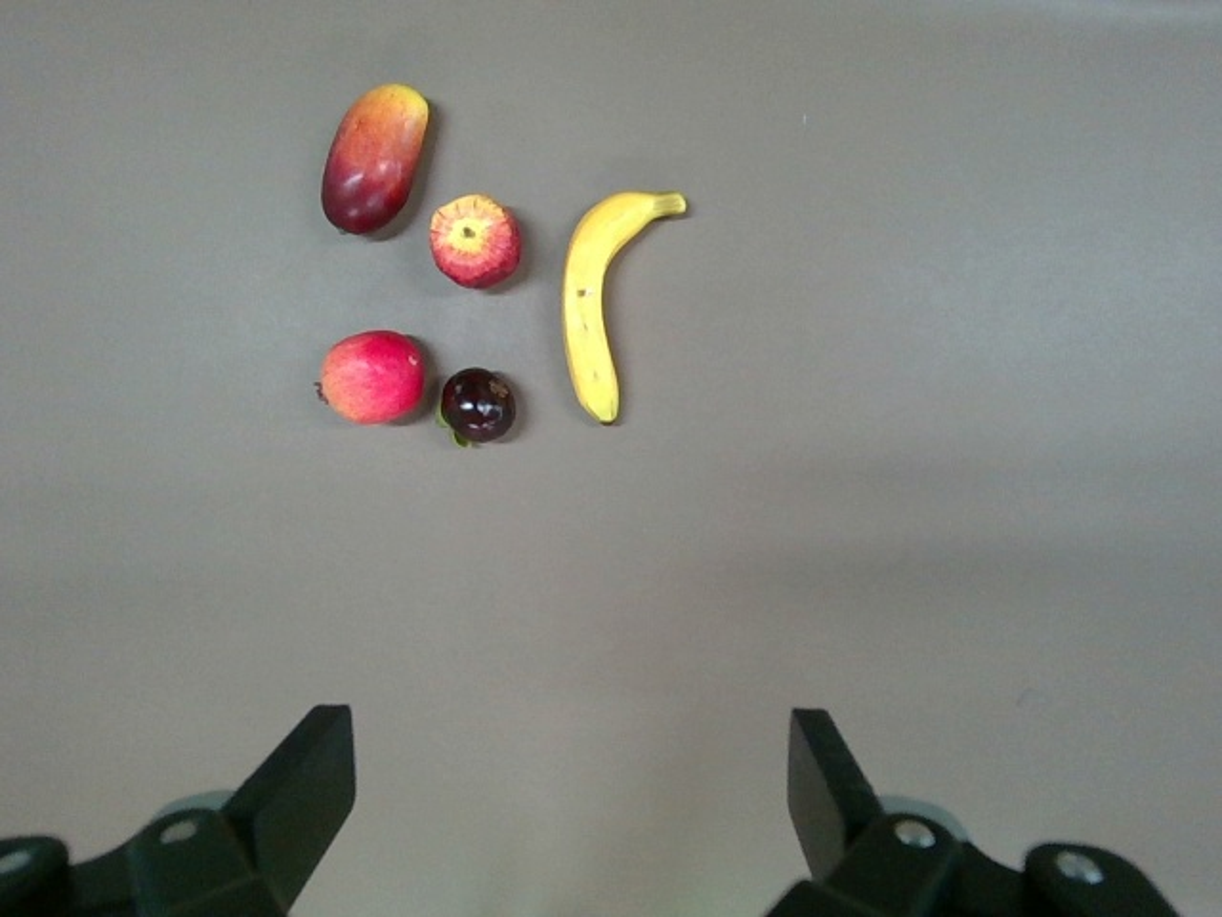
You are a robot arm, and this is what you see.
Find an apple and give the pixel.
(474, 239)
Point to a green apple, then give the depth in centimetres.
I can't find the green apple in this picture.
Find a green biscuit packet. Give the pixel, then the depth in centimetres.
I can't spot any green biscuit packet.
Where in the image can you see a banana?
(590, 306)
